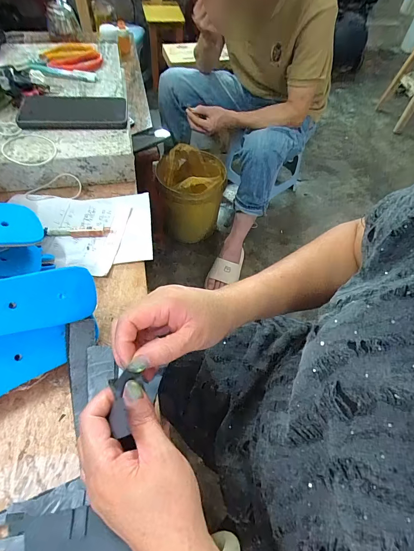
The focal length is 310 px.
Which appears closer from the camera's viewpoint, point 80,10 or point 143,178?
point 143,178

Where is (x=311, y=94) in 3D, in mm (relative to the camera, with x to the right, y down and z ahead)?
(346, -600, 1038)

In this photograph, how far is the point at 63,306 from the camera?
318 millimetres

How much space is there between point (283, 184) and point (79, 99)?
3.936ft

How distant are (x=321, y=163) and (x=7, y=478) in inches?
75.01

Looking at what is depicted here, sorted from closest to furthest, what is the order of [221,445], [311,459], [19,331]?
[311,459] → [19,331] → [221,445]

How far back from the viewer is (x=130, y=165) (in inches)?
19.01

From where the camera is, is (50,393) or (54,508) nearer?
(54,508)

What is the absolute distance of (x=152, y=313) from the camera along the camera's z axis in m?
0.27

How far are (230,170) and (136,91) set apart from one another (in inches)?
22.42

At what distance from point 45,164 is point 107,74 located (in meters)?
0.27

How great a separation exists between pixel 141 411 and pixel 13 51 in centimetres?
75.4

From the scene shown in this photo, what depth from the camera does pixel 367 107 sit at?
2156mm

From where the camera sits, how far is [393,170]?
1.76 metres

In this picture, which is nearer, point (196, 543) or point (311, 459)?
point (196, 543)

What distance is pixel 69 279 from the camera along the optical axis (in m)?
0.32

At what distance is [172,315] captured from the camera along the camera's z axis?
273mm

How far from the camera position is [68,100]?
527 mm

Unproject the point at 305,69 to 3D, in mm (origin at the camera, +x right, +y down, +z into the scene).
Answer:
(284, -594, 903)

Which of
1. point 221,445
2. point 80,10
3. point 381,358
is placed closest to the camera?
point 381,358

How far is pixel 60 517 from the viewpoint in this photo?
9.99 inches

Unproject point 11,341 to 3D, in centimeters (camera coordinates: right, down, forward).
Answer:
(-18.6, 6.3, 29.7)

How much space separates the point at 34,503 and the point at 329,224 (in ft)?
5.14
